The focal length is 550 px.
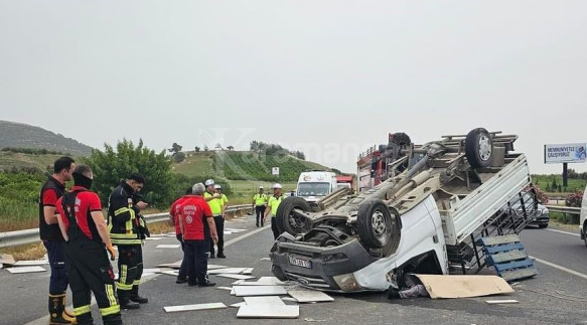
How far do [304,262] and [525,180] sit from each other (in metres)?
4.63

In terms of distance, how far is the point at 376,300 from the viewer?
286 inches

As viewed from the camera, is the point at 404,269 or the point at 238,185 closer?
the point at 404,269

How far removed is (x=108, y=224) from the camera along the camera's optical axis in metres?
6.97

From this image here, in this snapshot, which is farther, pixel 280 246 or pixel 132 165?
pixel 132 165

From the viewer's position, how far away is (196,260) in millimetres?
8353

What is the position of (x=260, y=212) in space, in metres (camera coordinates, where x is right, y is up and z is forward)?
(-1.23, -1.86, 20.46)

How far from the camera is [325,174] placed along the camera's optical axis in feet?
79.6

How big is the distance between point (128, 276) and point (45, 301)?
1300 millimetres

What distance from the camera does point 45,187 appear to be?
619 centimetres

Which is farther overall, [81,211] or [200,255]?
[200,255]

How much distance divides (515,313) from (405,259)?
1.59 metres

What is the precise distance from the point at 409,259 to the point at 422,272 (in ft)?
2.83

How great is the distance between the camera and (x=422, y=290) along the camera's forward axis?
7442 millimetres

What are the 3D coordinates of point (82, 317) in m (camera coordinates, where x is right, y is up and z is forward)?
(-2.12, -1.56, 5.58)

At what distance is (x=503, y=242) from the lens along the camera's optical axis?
903 cm

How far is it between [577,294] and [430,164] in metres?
3.20

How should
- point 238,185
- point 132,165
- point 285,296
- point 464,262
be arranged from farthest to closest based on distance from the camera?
point 238,185 → point 132,165 → point 464,262 → point 285,296

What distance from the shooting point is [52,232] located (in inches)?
245

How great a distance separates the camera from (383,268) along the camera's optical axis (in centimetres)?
729

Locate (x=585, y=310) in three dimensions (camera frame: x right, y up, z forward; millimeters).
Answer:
(3490, -1769, 6584)

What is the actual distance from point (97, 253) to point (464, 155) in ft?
20.6

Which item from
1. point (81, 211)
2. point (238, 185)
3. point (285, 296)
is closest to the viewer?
point (81, 211)
